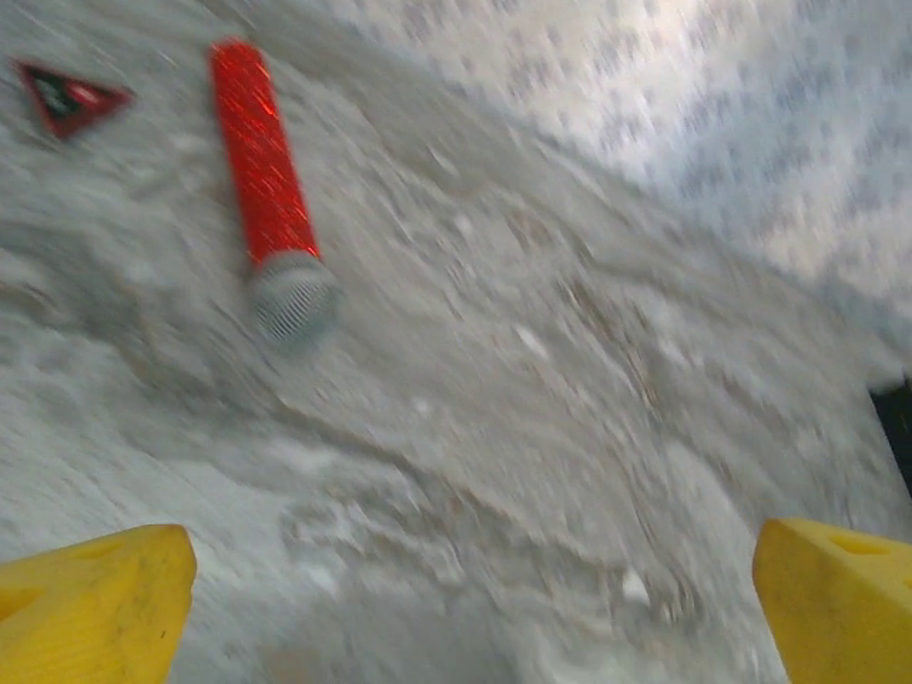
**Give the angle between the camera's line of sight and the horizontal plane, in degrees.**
49

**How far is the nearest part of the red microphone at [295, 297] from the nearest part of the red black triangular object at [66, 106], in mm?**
48

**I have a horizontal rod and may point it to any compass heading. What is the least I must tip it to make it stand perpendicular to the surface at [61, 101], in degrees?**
86

